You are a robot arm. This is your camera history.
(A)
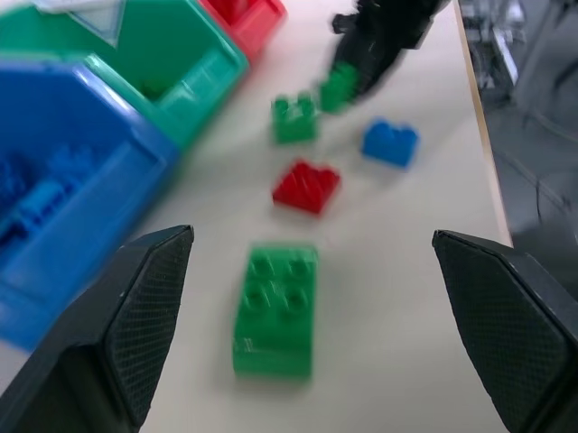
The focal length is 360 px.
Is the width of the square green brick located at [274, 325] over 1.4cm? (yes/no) yes
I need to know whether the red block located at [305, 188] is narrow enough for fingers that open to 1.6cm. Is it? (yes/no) no
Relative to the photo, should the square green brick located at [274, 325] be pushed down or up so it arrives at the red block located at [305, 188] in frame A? up
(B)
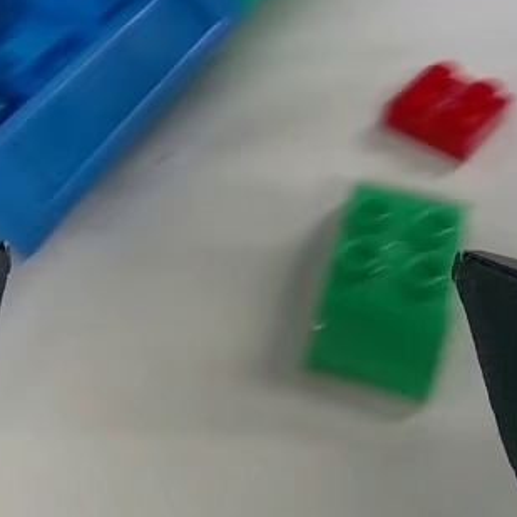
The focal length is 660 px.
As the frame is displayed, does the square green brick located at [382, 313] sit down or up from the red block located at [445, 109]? down
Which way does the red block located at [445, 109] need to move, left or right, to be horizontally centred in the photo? left
